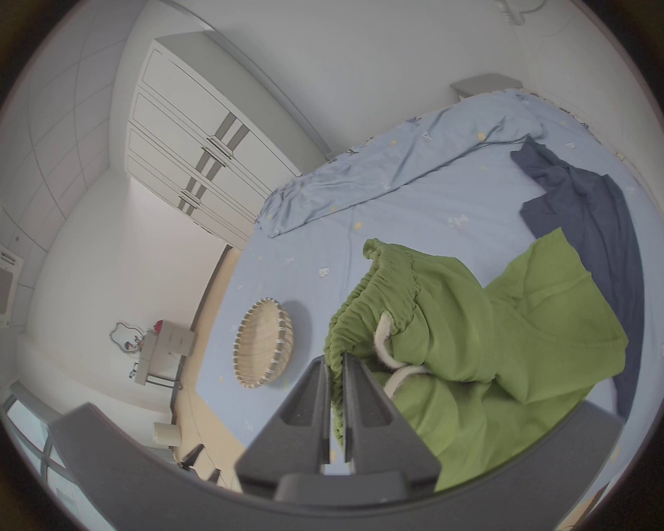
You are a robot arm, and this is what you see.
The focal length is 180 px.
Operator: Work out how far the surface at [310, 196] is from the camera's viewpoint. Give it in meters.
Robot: Looks like 0.825 m.
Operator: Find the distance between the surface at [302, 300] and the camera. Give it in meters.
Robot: It's roughly 0.560 m from the lens.
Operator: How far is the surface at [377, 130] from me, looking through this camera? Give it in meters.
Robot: The surface at [377, 130] sits about 1.252 m away.
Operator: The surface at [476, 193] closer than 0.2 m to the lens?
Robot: no
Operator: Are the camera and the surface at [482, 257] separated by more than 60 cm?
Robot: no
